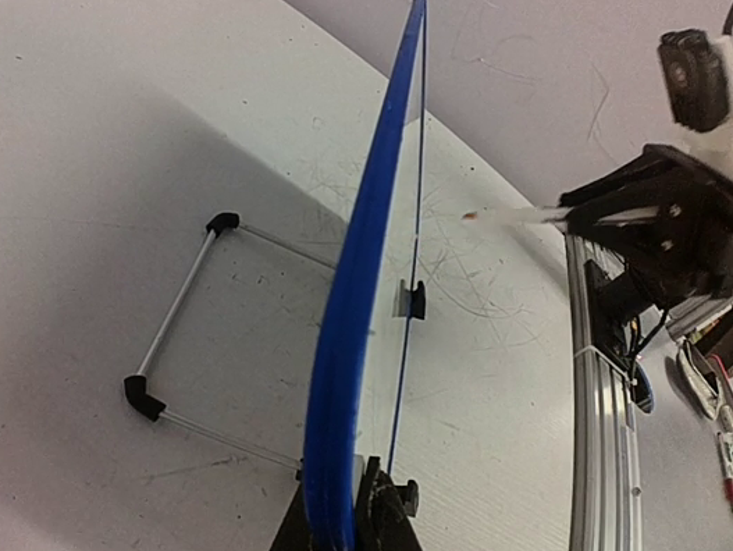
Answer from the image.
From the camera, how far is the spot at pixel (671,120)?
About 0.599 meters
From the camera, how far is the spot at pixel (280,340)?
About 0.294 meters
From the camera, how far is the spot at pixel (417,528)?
About 0.267 meters
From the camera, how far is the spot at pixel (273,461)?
About 0.243 meters
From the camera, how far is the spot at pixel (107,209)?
About 0.269 meters
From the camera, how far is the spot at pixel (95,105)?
About 0.308 meters
